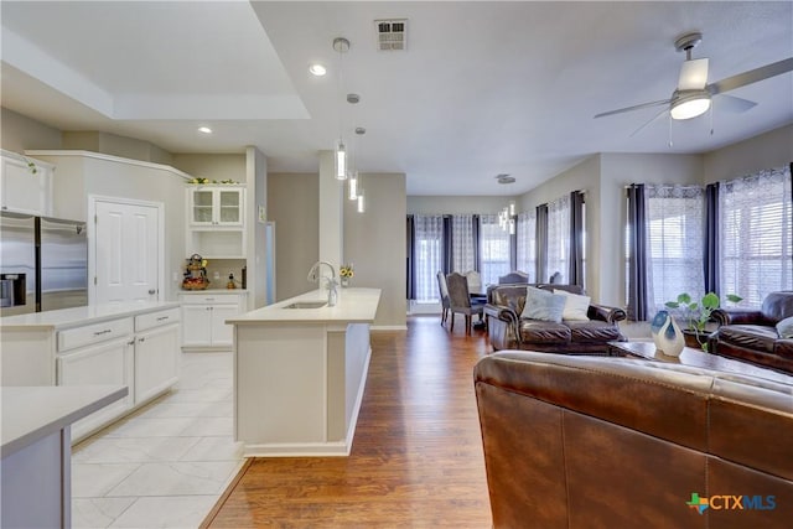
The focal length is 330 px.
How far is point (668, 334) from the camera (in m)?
2.658
